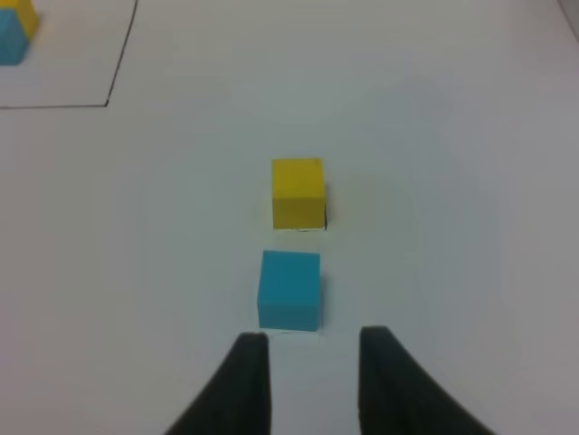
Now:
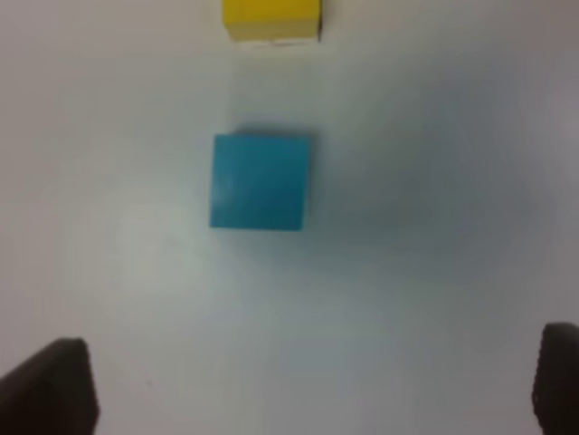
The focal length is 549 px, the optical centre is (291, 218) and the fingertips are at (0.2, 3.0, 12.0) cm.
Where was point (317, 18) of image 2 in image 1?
[323, 212]
